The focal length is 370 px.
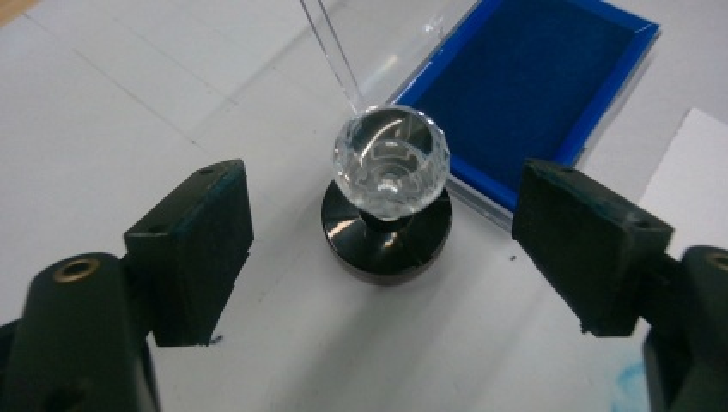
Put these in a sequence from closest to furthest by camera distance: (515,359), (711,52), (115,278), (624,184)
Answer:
(115,278)
(515,359)
(624,184)
(711,52)

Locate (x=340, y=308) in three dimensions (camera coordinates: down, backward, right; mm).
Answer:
(43, -157, -10)

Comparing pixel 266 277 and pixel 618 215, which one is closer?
pixel 618 215

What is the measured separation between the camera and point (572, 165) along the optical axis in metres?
0.168

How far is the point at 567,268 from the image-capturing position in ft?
0.289

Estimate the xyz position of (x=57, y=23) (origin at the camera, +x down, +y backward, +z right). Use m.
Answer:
(-0.110, -0.222, -0.184)

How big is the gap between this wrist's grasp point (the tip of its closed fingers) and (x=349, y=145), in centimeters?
1.9

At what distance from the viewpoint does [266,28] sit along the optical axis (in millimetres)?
217

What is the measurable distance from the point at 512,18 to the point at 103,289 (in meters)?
0.212

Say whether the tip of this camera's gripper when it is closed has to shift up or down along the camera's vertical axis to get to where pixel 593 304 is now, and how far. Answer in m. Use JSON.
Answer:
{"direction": "down", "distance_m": 0.026}

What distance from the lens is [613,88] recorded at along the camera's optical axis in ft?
0.579

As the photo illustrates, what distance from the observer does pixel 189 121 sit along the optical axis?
0.194 m

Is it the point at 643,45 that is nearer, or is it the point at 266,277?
the point at 266,277

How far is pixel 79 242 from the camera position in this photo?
0.558ft

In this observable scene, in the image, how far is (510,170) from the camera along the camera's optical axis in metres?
0.163

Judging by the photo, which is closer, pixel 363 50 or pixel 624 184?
pixel 624 184

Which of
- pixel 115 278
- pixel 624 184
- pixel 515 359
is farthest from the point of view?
pixel 624 184

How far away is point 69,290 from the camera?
0.064 meters

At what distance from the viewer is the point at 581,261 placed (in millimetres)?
84

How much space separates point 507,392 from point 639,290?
0.088 metres

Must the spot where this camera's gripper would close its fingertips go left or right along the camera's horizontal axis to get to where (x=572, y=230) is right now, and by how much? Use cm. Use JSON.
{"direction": "right", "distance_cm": 4.3}

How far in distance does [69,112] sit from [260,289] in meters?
0.147

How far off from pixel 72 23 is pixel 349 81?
0.568ft

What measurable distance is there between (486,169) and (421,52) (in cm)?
8.5

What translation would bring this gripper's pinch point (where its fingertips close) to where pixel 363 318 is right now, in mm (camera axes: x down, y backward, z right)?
(51, -47, -5)

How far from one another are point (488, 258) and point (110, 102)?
0.210 m

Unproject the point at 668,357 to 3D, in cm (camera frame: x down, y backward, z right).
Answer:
(2.7, -6.6, 5.4)
